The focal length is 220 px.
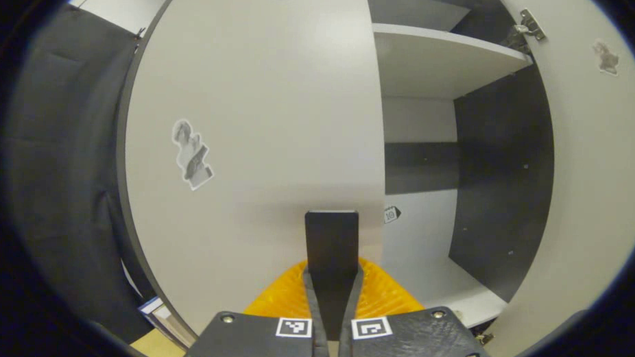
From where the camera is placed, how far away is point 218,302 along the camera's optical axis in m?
0.18

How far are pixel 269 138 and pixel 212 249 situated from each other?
122mm

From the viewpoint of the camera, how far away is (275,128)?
0.510 ft

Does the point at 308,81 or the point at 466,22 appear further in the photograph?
the point at 466,22

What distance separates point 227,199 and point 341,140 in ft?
0.34

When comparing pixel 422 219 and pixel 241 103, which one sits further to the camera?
pixel 422 219

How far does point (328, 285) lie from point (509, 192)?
0.35 meters

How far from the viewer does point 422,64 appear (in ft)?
0.82

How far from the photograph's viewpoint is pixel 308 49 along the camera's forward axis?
14.8 cm

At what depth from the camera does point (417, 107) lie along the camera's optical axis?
0.43 meters

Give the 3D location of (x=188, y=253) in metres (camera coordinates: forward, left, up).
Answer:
(0.176, 0.126, -0.086)

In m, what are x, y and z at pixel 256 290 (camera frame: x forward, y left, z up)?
(0.171, 0.057, -0.118)

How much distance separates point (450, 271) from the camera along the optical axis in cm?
41.5

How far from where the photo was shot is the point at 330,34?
144 mm

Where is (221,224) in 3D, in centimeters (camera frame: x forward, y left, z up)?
(16.8, 8.0, -4.5)

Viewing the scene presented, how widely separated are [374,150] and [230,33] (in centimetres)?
18.3

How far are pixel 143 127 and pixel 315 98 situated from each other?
18.5 cm

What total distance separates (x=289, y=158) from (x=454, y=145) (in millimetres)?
440

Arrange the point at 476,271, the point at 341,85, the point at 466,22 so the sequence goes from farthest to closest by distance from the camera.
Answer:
1. the point at 476,271
2. the point at 466,22
3. the point at 341,85

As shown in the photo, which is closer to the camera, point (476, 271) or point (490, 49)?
point (490, 49)

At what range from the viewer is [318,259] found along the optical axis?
0.12m

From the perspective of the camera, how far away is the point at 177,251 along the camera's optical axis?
0.585ft

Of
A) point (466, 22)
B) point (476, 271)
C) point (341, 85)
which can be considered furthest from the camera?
point (476, 271)
